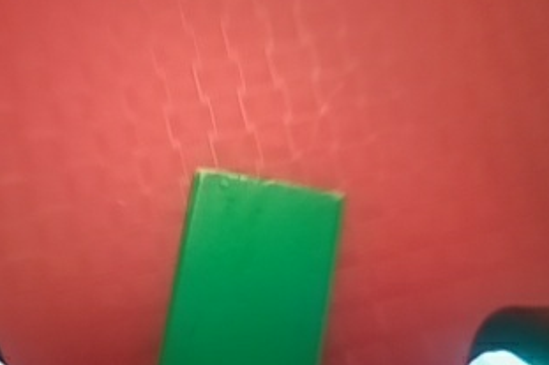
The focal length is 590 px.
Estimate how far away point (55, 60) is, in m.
0.14
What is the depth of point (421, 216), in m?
0.13
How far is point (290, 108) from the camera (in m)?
0.13
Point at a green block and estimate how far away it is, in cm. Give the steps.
Position in the image: (244, 344)
Edge pixels: (164, 333), (320, 361)
Size in pixels = sqrt((320 - 164)**2 + (361 - 333)**2) = 158 px
True size ~ 3.1 cm
Distance = focal length * true size / size in pixels = 590 * 3.1 / 158 = 11.6 cm
